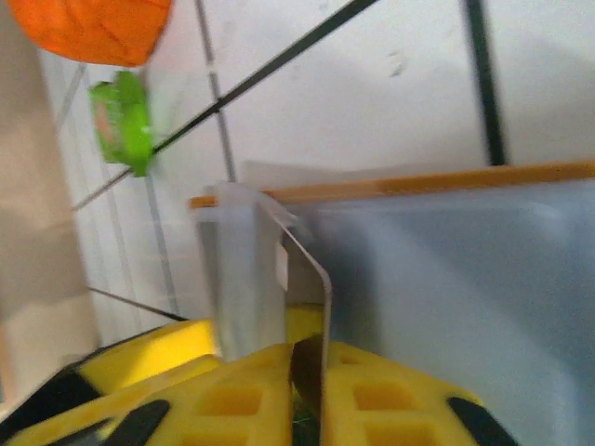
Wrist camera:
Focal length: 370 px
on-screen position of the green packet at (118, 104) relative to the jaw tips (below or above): above
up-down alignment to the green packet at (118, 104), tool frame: up 4.4 cm
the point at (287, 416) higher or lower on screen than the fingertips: lower
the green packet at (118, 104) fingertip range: 16.9 cm
